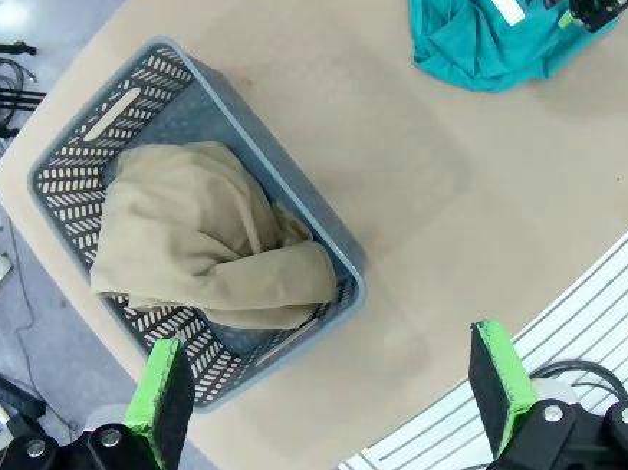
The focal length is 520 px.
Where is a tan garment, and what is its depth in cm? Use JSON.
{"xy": [194, 236], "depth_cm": 43.6}
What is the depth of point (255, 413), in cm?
58.9
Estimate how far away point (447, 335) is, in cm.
53.9
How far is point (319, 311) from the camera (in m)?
0.488
